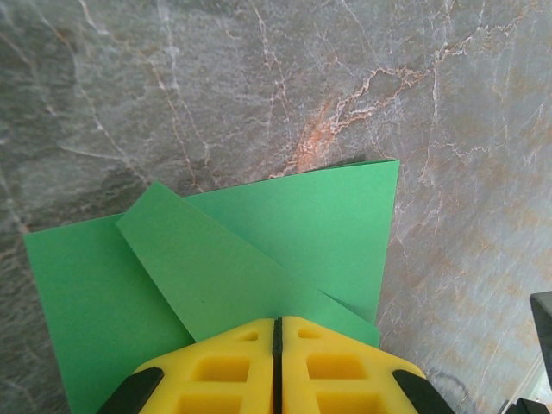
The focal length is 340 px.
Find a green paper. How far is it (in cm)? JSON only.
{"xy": [219, 284], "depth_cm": 7.3}
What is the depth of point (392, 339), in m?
0.148
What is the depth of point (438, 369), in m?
0.203
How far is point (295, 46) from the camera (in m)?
0.075
